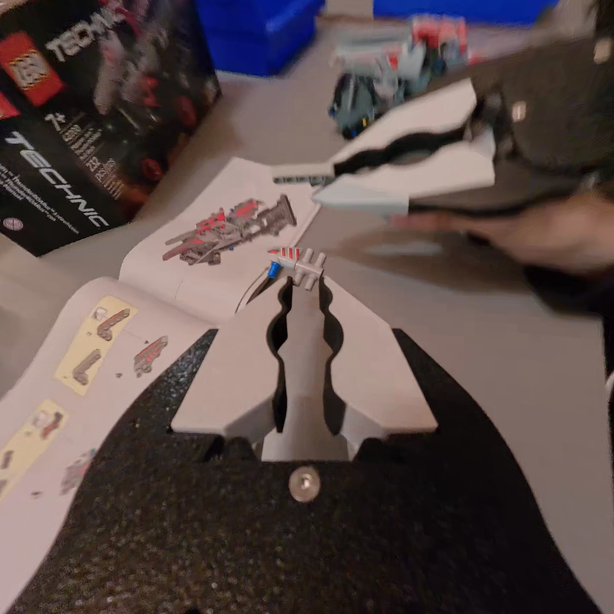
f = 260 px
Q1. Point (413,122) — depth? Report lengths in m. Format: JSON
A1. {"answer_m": 0.151}

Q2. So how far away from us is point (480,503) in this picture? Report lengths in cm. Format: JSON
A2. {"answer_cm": 5.1}

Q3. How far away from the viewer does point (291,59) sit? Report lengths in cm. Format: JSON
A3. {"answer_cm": 41.9}

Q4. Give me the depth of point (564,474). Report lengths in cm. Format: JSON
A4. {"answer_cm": 15.2}

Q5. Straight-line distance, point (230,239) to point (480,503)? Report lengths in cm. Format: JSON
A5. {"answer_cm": 24.5}

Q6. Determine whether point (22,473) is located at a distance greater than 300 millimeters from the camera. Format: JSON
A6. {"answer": false}

